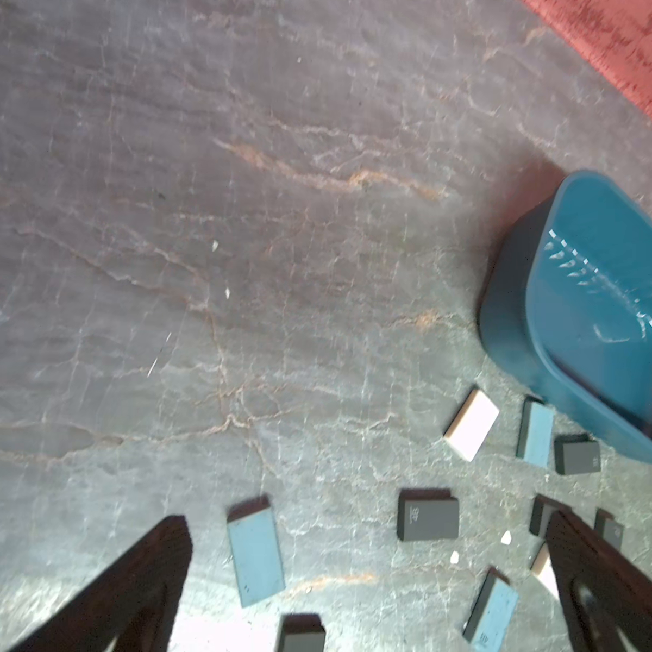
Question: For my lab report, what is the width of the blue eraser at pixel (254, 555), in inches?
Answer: Just about 1.0 in.

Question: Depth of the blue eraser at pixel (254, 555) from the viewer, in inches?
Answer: It's roughly 8.1 in from the lens.

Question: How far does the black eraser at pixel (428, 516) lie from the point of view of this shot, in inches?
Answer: Looks like 9.8 in.

